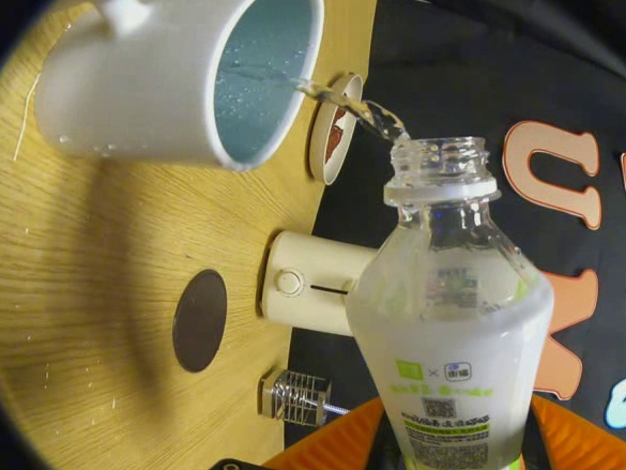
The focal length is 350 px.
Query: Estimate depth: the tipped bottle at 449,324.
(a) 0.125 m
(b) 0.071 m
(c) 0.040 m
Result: b
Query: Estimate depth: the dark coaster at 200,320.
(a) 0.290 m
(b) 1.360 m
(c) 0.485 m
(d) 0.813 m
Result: a
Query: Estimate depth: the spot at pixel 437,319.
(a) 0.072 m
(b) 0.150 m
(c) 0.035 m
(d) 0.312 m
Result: a
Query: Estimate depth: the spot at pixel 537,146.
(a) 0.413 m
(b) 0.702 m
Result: b
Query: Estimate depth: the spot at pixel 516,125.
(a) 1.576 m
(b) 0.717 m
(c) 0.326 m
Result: b
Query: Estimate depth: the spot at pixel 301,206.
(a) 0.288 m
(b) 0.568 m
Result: b
